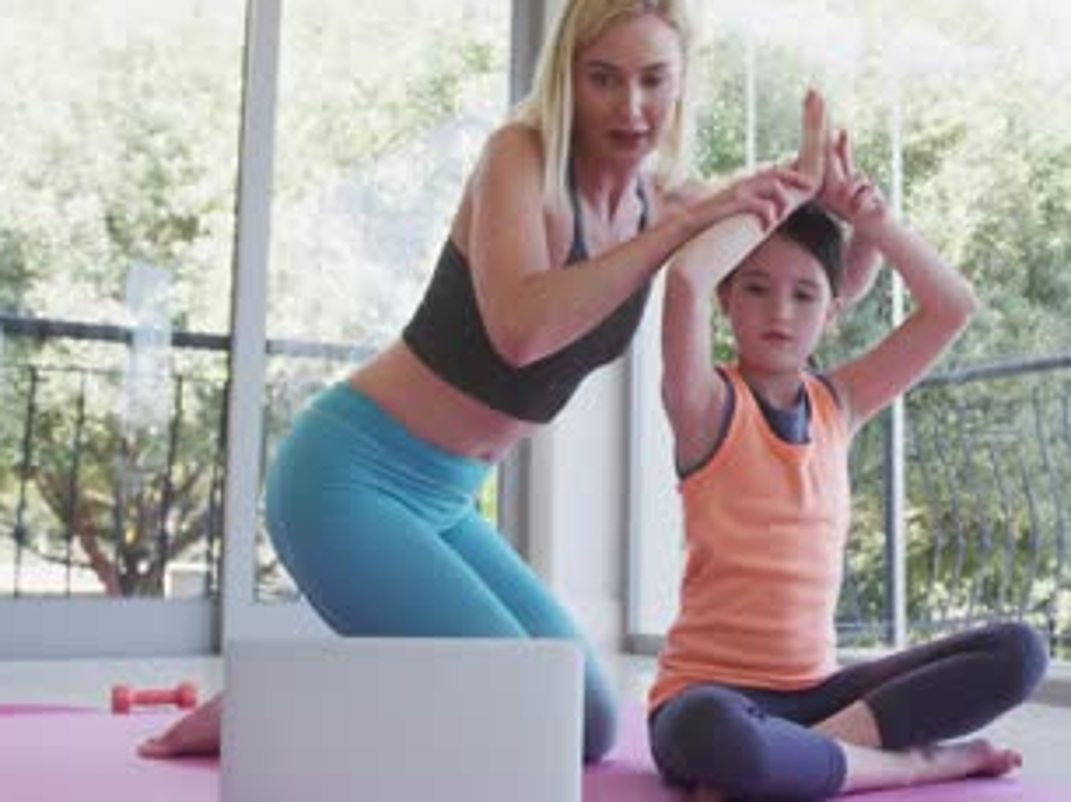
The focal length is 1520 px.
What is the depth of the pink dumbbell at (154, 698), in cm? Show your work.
Endpoints: (110, 699), (198, 696)
Real size ≈ 13.7 cm
Size in the image = √((198 − 110)² + (699 − 696)²) = 88 px
Distance = focal length × real size / size in the image = 1520 × 13.7 / 88 = 236.6 cm
